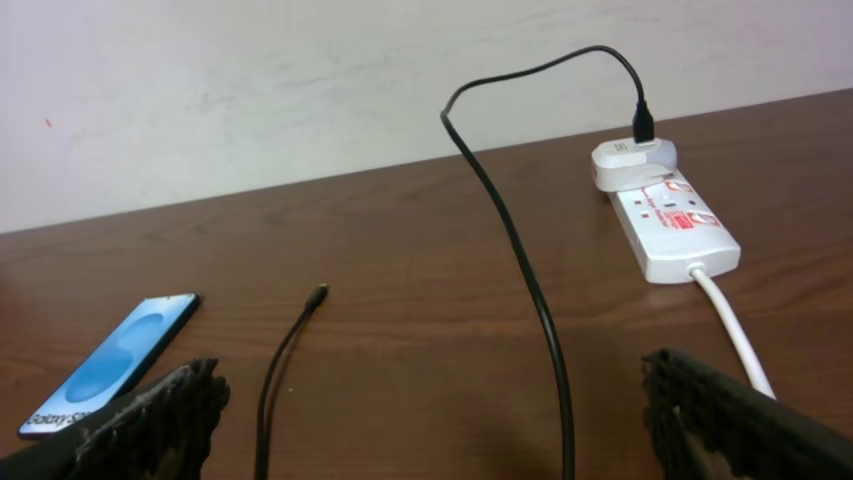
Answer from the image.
From the viewpoint of someone looking out from the camera, is the phone on their right or left? Answer: left
Seen from the wrist camera, should the robot steer its gripper right or left to approach the socket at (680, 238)? Answer: right
Which way should a wrist camera swing, left or right, to re-center its view from the phone to the socket? Answer: right
